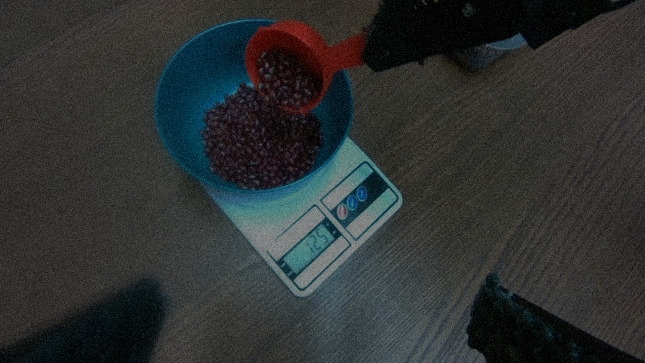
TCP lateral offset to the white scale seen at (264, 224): left: 5.8 cm
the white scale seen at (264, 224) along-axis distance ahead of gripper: 20.1 cm
